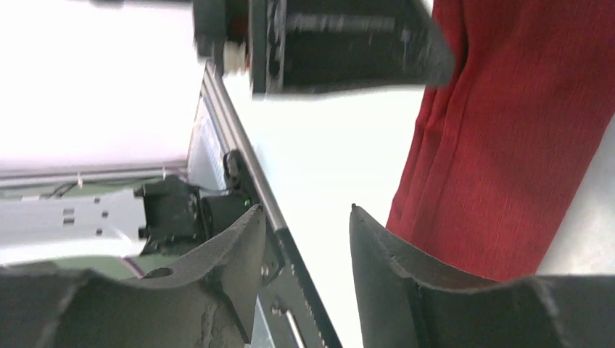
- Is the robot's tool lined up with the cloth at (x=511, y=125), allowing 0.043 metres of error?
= no
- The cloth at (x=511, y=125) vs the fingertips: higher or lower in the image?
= higher
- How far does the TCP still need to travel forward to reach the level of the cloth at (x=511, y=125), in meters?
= 0.036
